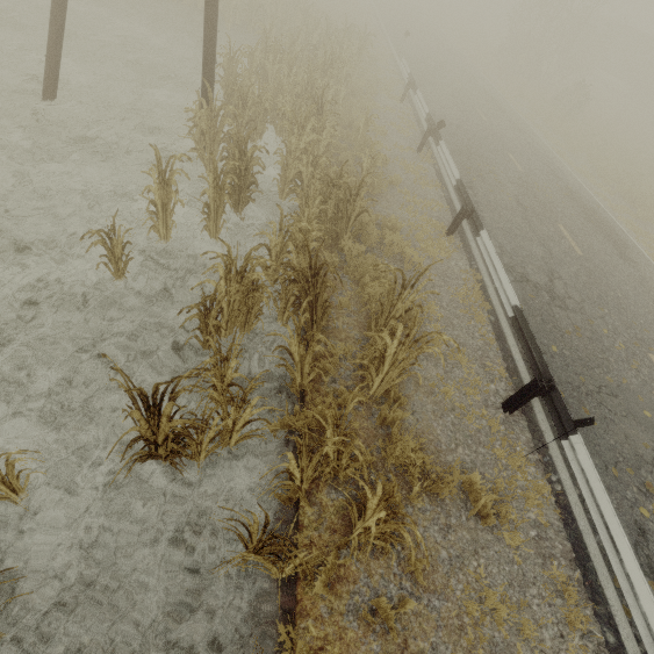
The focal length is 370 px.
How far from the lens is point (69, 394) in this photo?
4764 millimetres

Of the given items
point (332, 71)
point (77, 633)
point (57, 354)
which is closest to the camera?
point (77, 633)

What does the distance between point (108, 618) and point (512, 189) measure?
47.1 feet

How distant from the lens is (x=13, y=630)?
3375 millimetres

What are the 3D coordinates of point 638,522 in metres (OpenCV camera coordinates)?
(4.46, 2.79, 5.54)

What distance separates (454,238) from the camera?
9.69m

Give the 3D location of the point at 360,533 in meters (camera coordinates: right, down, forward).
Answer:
(0.38, 2.34, 4.29)

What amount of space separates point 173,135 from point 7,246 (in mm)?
5356

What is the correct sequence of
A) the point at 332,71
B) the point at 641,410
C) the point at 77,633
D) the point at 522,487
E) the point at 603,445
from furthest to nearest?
the point at 332,71, the point at 641,410, the point at 603,445, the point at 522,487, the point at 77,633

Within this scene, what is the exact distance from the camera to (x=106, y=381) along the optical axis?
5009mm

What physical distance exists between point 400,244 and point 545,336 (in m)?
3.54

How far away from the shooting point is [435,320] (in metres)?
7.41

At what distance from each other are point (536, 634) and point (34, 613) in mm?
5155

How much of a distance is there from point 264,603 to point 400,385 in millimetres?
3428

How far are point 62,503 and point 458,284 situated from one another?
7897 mm

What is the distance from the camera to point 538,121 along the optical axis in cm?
2214

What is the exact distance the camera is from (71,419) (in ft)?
15.0

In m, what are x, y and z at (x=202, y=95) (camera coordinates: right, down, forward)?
(-2.86, -5.31, 8.32)

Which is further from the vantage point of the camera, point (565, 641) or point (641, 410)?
point (641, 410)

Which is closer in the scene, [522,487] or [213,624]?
[213,624]

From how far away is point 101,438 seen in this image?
456 centimetres

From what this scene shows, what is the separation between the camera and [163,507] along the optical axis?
4.30 metres
